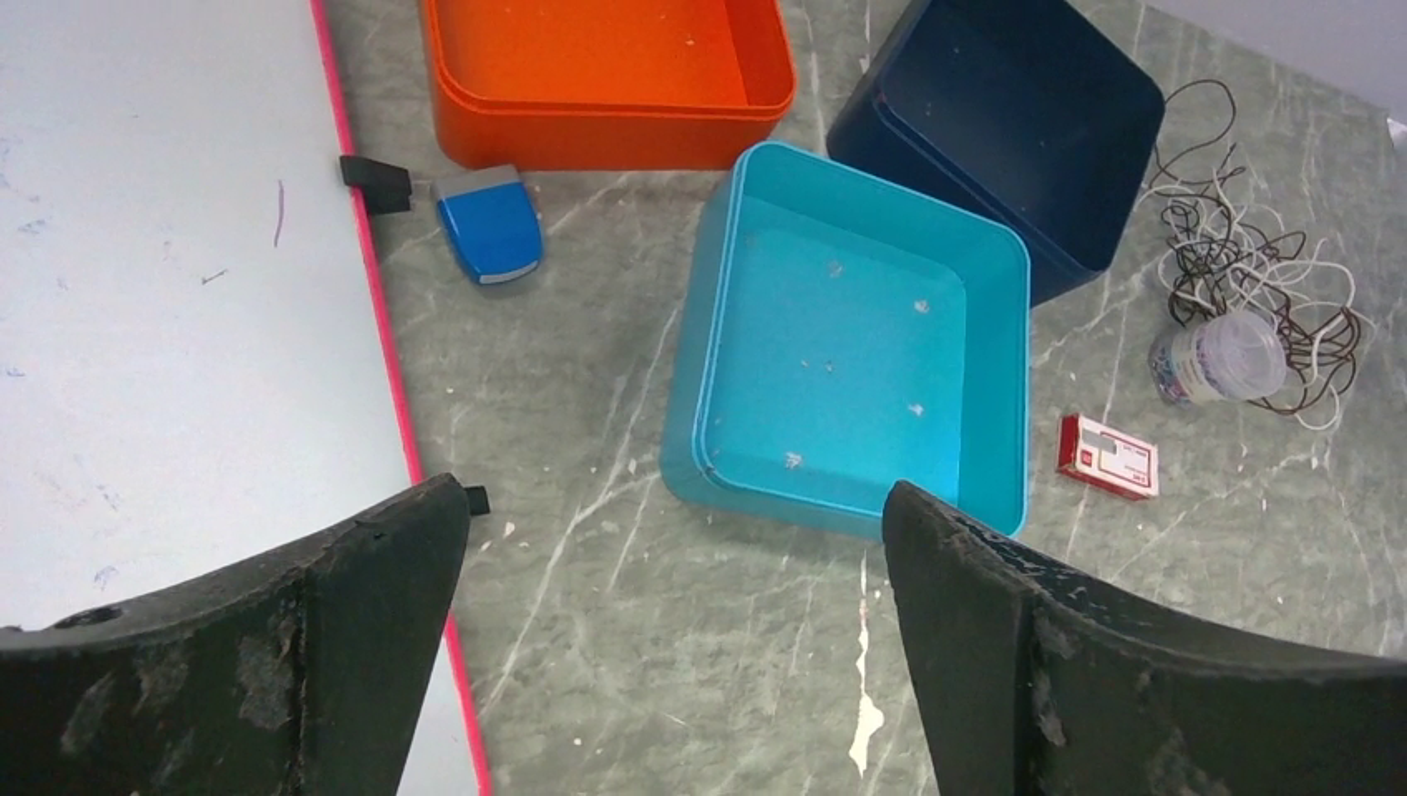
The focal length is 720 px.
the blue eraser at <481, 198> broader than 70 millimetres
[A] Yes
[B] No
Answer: [B] No
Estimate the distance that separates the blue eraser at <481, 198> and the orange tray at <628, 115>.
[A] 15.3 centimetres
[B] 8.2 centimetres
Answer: [B] 8.2 centimetres
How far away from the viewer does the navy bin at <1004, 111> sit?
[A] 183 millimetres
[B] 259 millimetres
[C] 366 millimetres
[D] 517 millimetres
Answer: [D] 517 millimetres
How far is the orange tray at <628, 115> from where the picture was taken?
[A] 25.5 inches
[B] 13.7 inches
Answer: [B] 13.7 inches
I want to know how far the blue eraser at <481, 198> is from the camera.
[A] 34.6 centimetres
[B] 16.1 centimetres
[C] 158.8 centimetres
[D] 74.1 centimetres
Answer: [A] 34.6 centimetres
